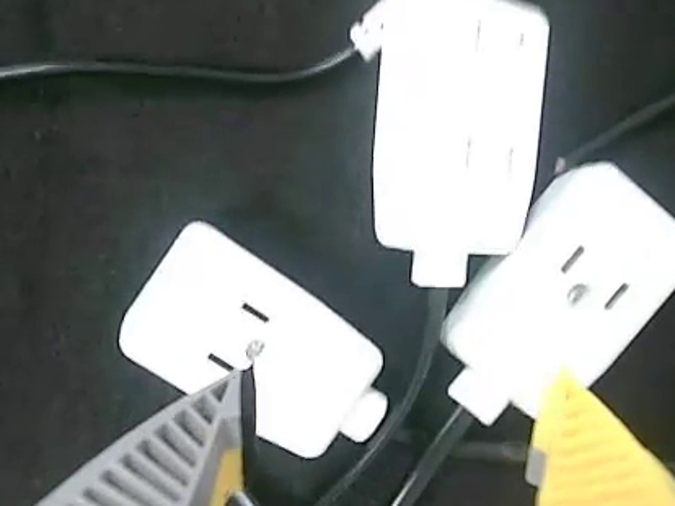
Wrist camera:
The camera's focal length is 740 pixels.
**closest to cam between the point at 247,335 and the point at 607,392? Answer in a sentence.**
The point at 247,335 is the nearer one.

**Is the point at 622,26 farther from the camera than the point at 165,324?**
Yes.

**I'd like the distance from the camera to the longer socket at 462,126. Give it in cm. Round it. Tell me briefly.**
Estimated at 14 cm.

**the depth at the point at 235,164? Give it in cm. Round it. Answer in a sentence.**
That's 16 cm.

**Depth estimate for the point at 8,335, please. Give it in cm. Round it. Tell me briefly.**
16 cm, roughly.

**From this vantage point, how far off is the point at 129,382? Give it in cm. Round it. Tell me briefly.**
Maybe 16 cm.

